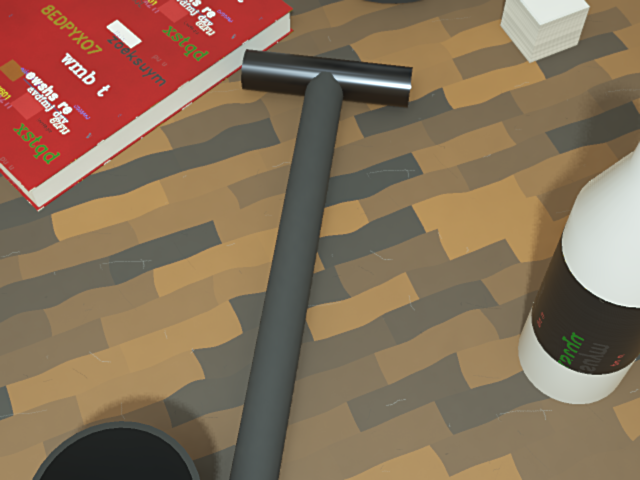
### how far apart the hammer located at (x=298, y=233) and the block located at (x=544, y=25)
22.2 cm

### What is the Euclidean distance between pixel (x=407, y=78) and pixel (x=53, y=198)?
23.6 cm

### At what distance from the camera does the block located at (x=544, y=25) appear?
62.5 cm

### Pixel (x=303, y=140) — depth?
59.0 cm

### how far away is the hammer located at (x=298, y=233) from the camera in this shot
55.3 cm

### From this vantage point, how far off is pixel (x=32, y=358)?
53.9 cm

### What distance is there between pixel (x=125, y=100) and pixel (x=312, y=262)?
16.7 cm

### Depth estimate for pixel (x=312, y=262), please.
55.1 cm

